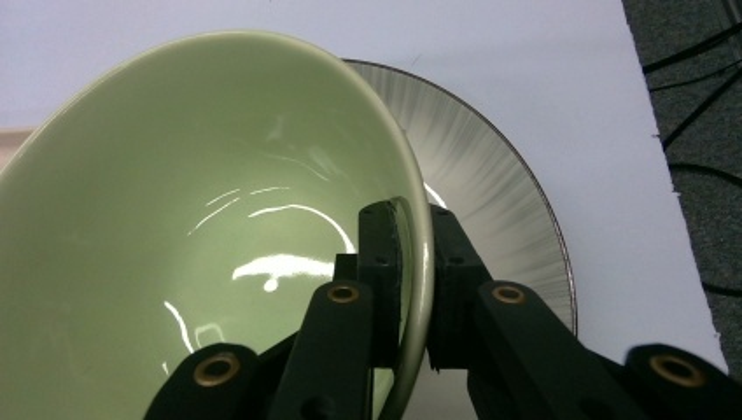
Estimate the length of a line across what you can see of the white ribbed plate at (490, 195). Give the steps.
Actual size ≈ 9.7 cm
Edge pixels: (396, 69), (575, 307)
Size in pixels = √((575 − 396)² + (307 − 69)²) = 298 px
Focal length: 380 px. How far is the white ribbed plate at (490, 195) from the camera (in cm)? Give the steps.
Depth = focal length × actual size / size in pixels = 380 × 9.7 / 298 = 12.4 cm
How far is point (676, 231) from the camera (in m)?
0.13
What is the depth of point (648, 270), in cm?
12.9
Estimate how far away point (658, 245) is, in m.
0.13
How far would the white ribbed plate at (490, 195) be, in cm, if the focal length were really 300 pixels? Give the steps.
Depth = focal length × actual size / size in pixels = 300 × 9.7 / 298 = 9.8 cm
